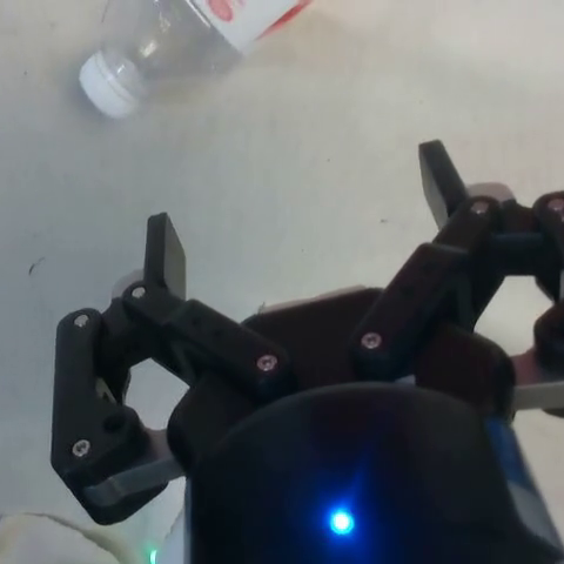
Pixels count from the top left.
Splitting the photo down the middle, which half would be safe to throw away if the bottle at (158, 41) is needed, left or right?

right

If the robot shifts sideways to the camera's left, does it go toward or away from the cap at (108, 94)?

toward

